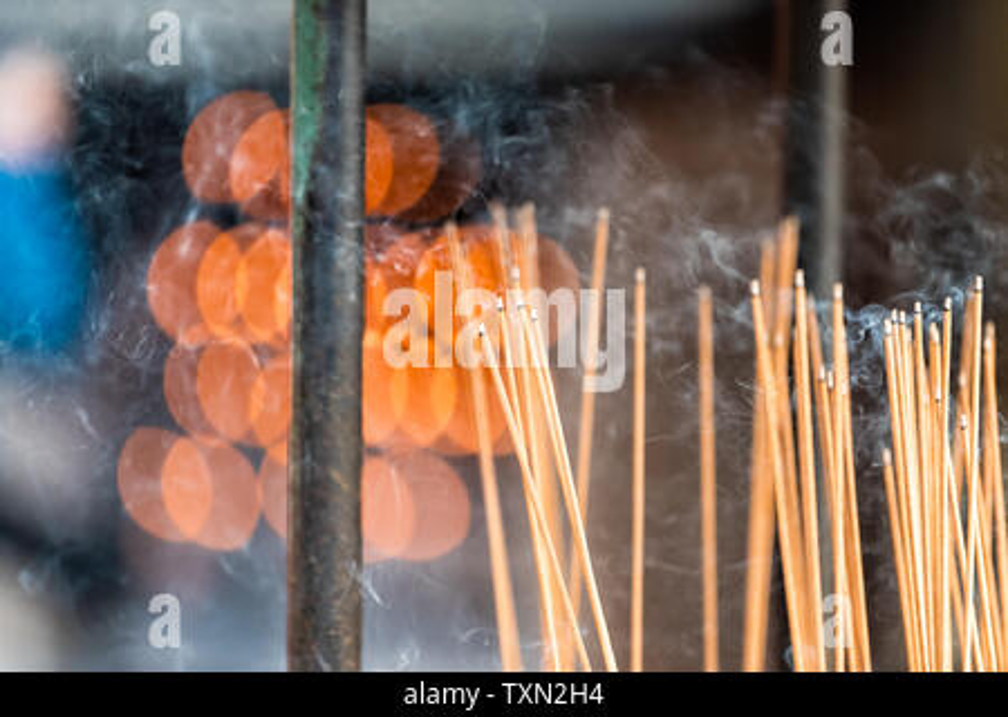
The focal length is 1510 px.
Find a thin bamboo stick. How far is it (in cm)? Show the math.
Pixel: (491, 498)
Edges: (451, 225), (514, 668)
Apparent size = sqrt((514 - 451)**2 + (668 - 225)**2) = 447 px
Physical size ~ 22.9 cm
Depth = focal length * physical size / apparent size = 1510 * 22.9 / 447 = 77.4 cm
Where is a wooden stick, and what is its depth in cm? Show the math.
Pixel: (588, 388)
Edges: (574, 608), (601, 209)
Apparent size = sqrt((601 - 574)**2 + (608 - 209)**2) = 400 px
Physical size ~ 20.6 cm
Depth = focal length * physical size / apparent size = 1510 * 20.6 / 400 = 77.8 cm
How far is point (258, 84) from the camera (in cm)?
78.7
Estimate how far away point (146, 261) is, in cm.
79.1
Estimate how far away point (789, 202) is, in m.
0.77
